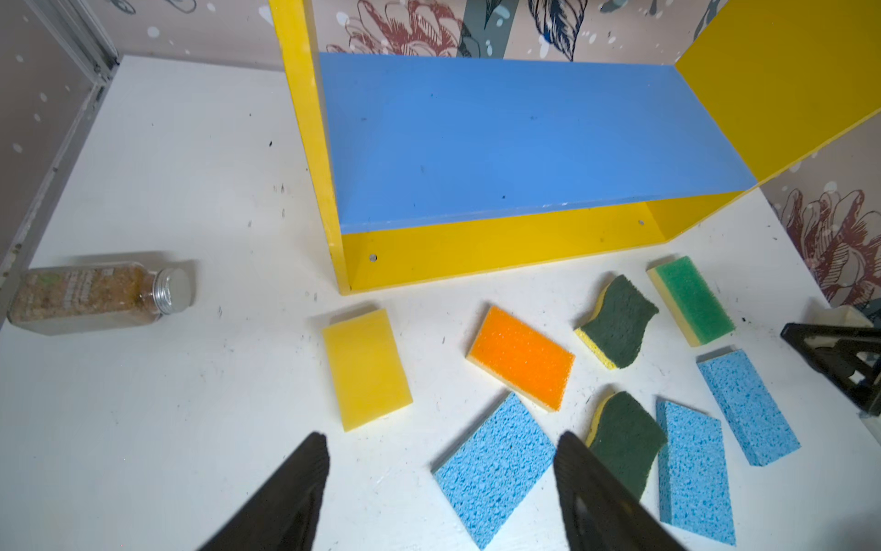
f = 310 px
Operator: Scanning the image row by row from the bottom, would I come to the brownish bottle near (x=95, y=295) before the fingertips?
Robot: No
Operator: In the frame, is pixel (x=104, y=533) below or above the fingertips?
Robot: Below
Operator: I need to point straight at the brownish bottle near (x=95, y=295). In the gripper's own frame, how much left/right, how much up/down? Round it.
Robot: Left: 31 centimeters; down: 6 centimeters
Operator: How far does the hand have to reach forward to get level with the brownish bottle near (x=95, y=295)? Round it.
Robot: Around 18 centimeters
